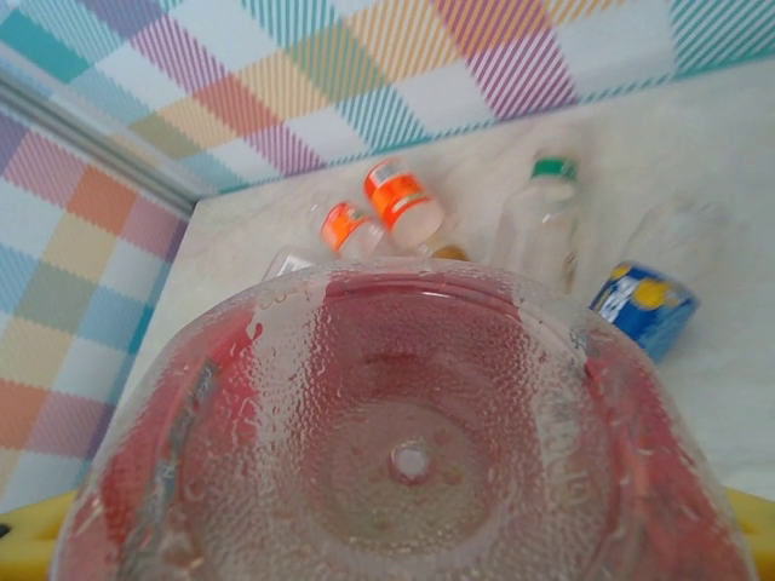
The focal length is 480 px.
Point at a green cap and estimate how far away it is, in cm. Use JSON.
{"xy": [547, 166], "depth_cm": 39.8}
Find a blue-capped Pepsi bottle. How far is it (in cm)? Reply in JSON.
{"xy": [647, 297], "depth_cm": 30.1}
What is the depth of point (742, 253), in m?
0.334
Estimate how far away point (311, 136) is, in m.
0.637
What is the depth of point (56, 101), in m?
0.690
